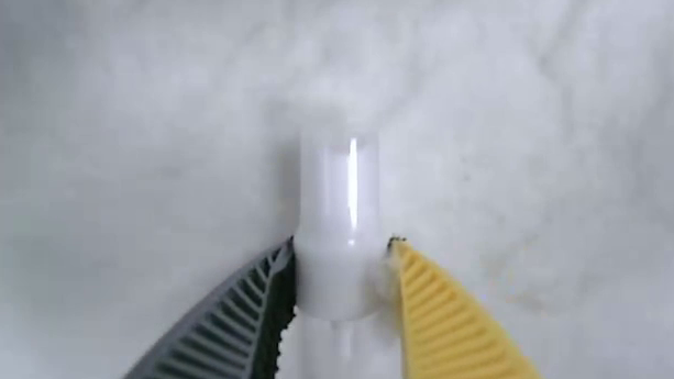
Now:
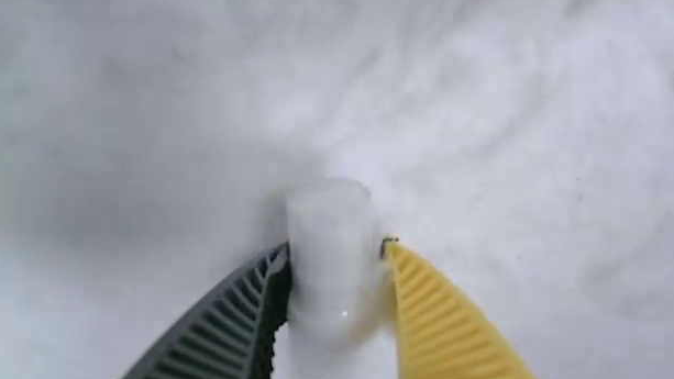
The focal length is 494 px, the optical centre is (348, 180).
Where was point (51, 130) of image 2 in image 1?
out of view
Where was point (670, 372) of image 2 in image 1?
[573, 373]
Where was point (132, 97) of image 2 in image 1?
[36, 73]
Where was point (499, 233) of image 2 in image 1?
[396, 221]
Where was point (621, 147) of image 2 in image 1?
[503, 137]
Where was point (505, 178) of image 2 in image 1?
[398, 165]
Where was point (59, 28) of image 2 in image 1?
out of view
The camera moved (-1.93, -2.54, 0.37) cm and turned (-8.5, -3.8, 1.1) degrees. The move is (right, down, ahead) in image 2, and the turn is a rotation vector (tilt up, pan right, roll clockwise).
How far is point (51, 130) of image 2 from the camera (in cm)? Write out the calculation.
Same point in image 1: out of view, so can't triangulate
Estimated depth: about 13.2 cm
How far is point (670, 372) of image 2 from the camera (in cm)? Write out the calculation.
Same point in image 1: (573, 373)
Lens distortion: small
Without the rotation = (573, 373) rotated by (8.5, 3.8, -1.1) degrees = (606, 293)
Disparity in y = 293 - 372 = -79 px
Pixels from centre = 293 - 180 = 113 px
Depth = (focal length * move down - pixels from centre * move ahead) / disparity = (494 * (-2.54) - 113 * 0.37) / (-79) = (-1254.76 - 41.81) / (-79) = -1296.57 / (-79) = 16.4 cm
